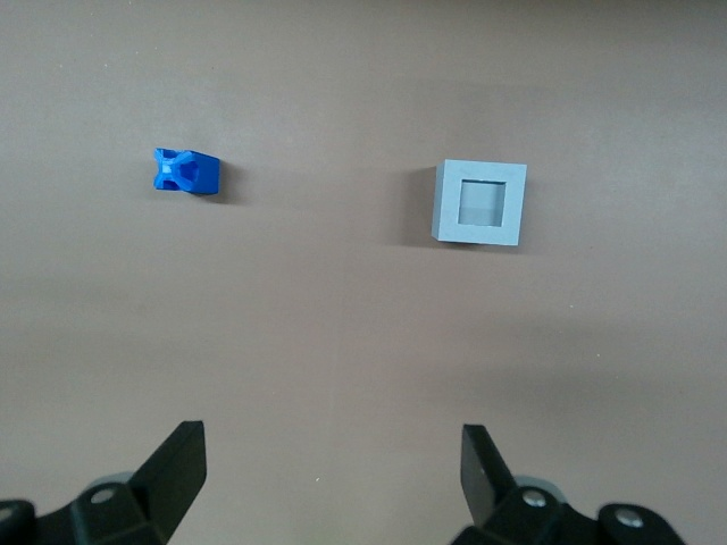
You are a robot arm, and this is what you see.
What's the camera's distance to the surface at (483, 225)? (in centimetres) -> It's 49.5 cm away.
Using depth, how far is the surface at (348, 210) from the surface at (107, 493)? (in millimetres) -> About 493 mm.
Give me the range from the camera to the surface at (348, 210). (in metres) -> Approximately 0.569 m.
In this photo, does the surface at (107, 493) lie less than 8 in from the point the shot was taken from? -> Yes.
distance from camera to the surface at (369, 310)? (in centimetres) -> 58.8 cm or so.
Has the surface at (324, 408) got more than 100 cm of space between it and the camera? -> No.
